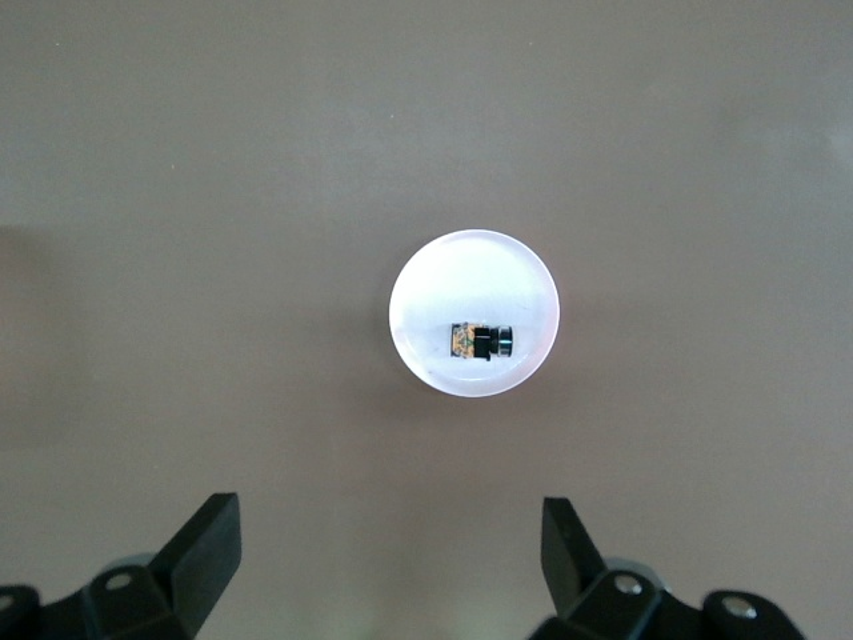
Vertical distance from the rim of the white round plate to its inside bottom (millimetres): 15
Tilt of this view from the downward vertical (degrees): 10
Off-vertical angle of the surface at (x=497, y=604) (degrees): 90
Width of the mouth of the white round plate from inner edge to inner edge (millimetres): 174
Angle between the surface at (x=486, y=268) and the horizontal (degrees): 5
